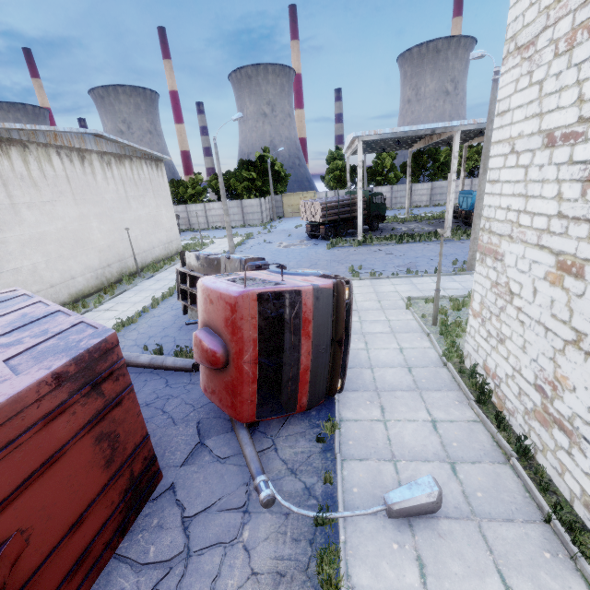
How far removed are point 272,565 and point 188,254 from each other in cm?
1003

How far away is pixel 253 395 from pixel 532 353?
5.23 meters

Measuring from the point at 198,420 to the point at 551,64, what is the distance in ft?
30.7

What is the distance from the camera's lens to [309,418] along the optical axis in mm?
6711

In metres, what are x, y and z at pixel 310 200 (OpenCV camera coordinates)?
(1.41, -8.76, 27.36)

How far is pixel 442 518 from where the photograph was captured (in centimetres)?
455

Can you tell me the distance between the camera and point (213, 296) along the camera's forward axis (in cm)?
593

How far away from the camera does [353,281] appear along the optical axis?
51.1 feet

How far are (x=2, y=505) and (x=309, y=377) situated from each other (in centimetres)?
474

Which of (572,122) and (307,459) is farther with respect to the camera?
(307,459)

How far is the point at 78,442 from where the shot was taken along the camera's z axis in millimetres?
3906

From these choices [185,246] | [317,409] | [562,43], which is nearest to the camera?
[562,43]

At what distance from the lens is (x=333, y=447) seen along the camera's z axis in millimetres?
5934

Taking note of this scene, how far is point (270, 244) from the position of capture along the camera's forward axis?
27.7 meters

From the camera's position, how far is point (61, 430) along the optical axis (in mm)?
3678

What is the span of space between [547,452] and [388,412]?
8.99ft

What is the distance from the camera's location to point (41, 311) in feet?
18.5

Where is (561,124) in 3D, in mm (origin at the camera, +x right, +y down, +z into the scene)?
(4007, -2554, 4430)

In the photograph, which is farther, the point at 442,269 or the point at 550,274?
the point at 442,269

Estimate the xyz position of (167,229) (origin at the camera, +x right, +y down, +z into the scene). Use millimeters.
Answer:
(-11003, -5680, 25422)

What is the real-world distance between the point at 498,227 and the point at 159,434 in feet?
28.2

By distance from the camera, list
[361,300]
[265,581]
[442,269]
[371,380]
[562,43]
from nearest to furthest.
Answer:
[265,581] < [562,43] < [371,380] < [361,300] < [442,269]

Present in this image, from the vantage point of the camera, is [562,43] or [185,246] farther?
[185,246]
